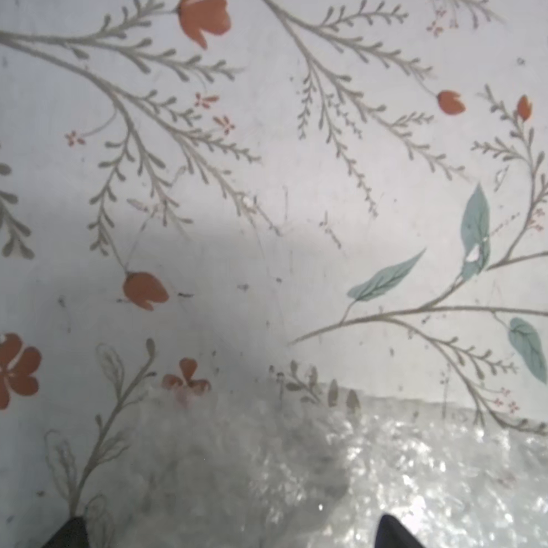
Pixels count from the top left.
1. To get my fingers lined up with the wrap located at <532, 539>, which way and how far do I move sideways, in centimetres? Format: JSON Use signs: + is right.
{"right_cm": 10.0}
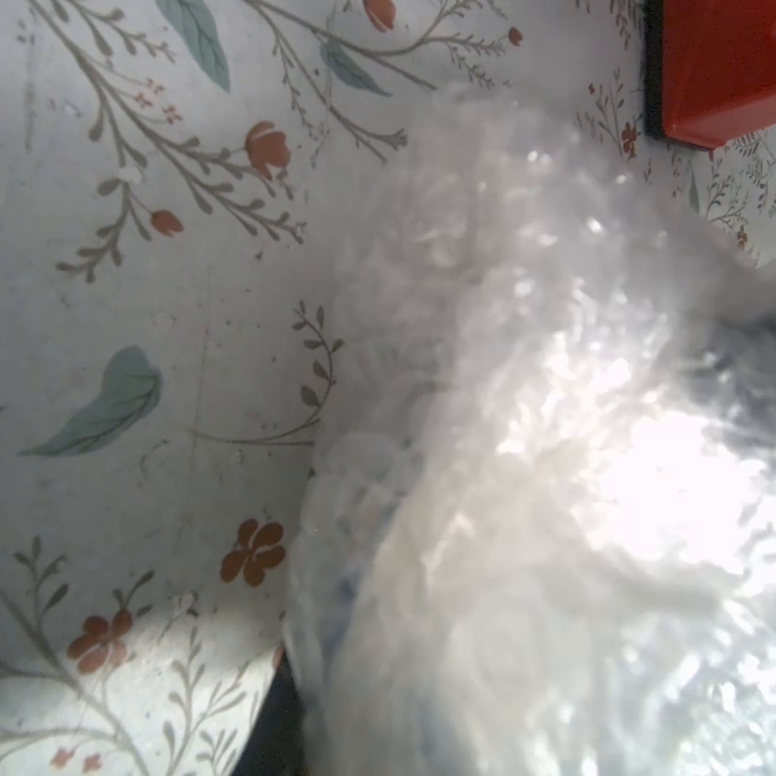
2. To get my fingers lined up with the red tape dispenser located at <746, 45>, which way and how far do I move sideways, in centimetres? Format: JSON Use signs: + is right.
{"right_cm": 15.4}
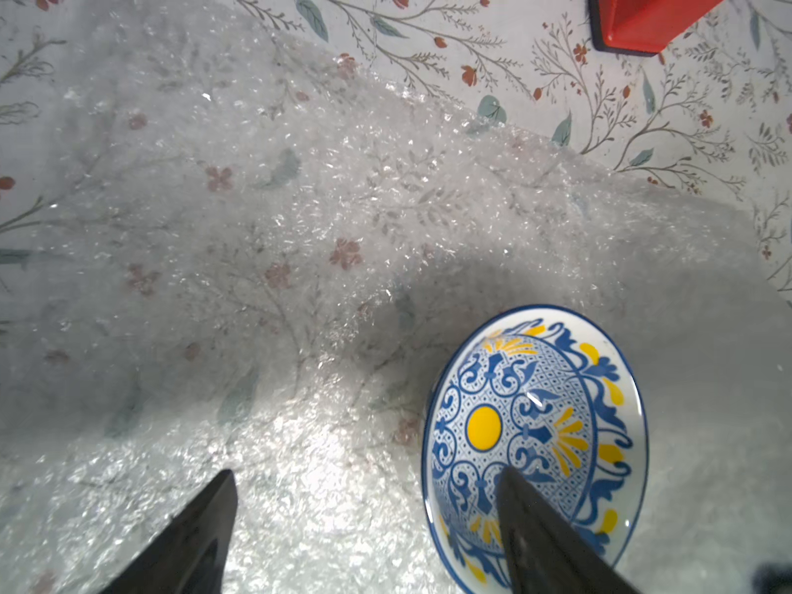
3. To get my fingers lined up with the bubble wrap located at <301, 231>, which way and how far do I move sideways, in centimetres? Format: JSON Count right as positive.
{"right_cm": -3.2}
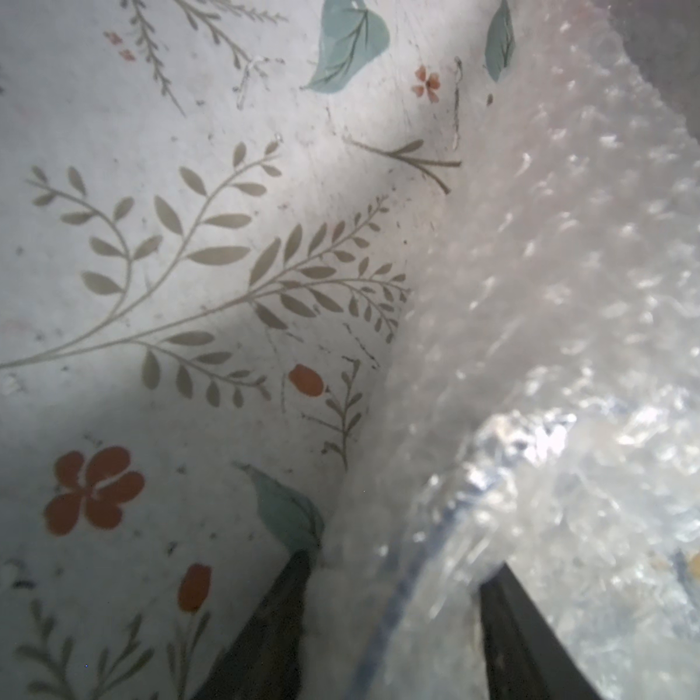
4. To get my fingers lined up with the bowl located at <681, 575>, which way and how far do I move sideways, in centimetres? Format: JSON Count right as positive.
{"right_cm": 7.9}
